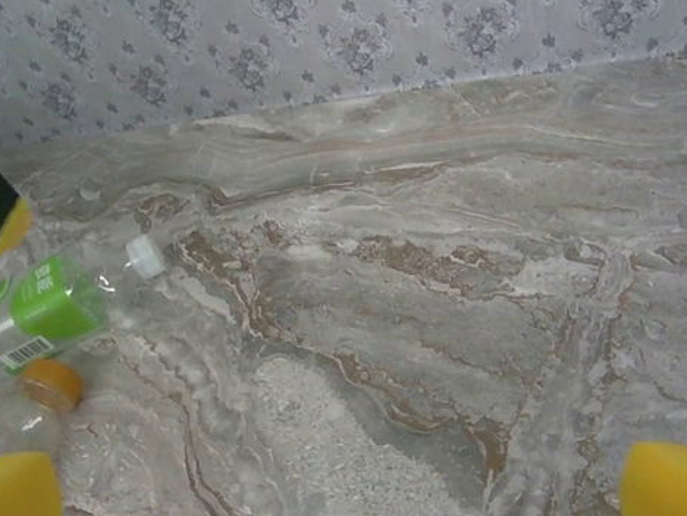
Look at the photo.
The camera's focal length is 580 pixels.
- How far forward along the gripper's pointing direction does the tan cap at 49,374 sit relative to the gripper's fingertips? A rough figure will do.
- 0.24m
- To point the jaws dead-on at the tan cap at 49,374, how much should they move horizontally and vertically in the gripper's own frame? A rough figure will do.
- left by 0.19m / down by 0.16m
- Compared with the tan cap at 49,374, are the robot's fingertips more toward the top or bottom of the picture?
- bottom
